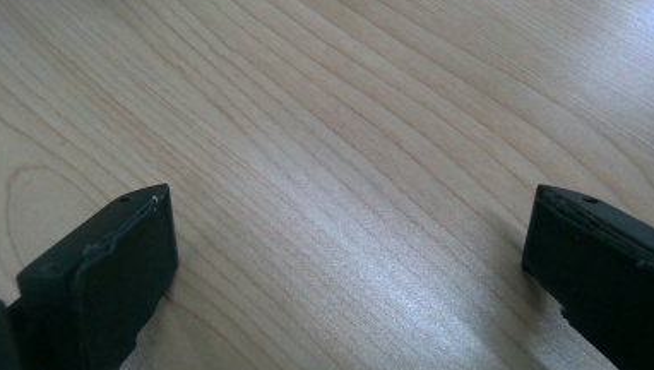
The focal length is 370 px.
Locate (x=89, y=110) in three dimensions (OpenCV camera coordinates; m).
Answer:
(-0.078, -0.024, 0.118)

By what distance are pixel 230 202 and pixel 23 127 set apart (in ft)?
0.244

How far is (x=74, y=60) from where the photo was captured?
127 mm

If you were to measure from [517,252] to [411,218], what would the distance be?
0.029m

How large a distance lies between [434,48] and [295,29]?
5.1cm

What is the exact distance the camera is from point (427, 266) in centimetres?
9.9

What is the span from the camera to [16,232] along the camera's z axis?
0.100m

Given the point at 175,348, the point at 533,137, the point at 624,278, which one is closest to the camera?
the point at 624,278

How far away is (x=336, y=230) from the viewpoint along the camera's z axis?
10.2 cm

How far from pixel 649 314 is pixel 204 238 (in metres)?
0.093

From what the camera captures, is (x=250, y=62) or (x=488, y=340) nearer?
(x=488, y=340)

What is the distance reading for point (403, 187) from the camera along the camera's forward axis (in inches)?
4.28

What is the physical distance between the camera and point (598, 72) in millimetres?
130

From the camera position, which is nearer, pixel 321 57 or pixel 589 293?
pixel 589 293

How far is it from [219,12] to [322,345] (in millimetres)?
122

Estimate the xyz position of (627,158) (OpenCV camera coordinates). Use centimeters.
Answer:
(9.1, -0.8, 11.5)

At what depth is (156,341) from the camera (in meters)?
0.089

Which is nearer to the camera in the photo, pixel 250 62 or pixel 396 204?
pixel 396 204

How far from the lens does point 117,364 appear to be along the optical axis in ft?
0.213

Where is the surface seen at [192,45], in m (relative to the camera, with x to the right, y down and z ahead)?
(-0.049, -0.050, 0.131)

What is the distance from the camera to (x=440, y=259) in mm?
100

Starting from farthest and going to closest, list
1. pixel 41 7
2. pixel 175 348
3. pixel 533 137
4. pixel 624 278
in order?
pixel 41 7 → pixel 533 137 → pixel 175 348 → pixel 624 278

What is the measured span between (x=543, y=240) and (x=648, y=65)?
0.099 metres
